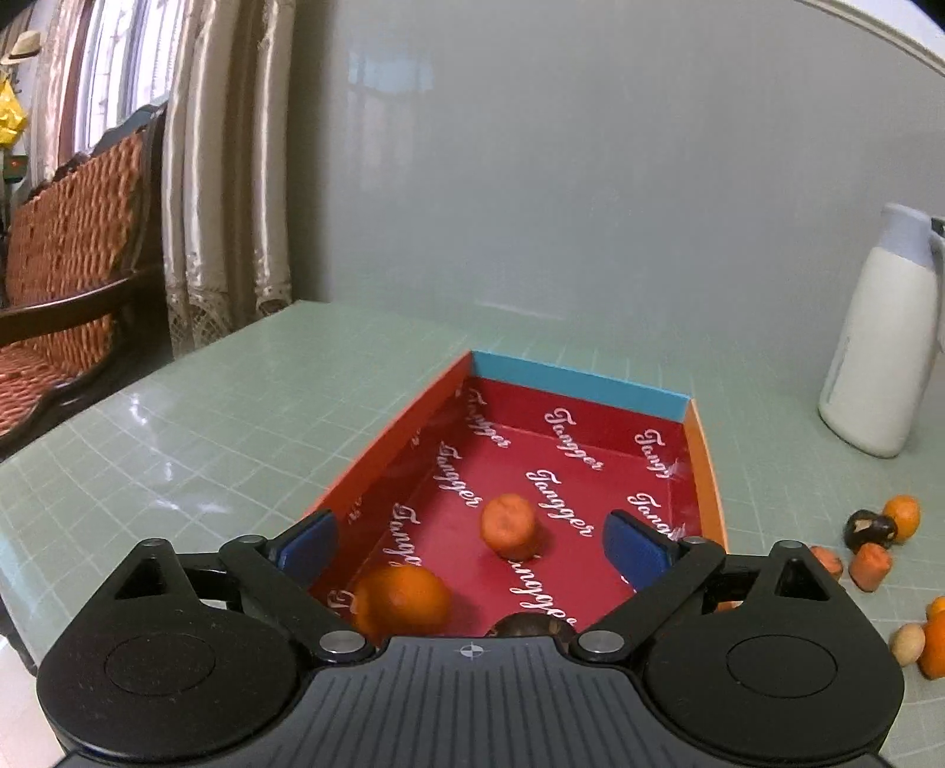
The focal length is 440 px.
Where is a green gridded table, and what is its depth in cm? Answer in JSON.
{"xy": [237, 414], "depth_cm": 31.9}
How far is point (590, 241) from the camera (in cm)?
48.0
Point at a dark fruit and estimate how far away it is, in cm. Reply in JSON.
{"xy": [529, 625], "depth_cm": 15.1}
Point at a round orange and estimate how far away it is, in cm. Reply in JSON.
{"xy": [402, 600], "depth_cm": 15.6}
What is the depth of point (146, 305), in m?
0.576
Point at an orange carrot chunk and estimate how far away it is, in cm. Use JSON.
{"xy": [508, 526], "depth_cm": 21.6}
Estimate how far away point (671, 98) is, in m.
0.369
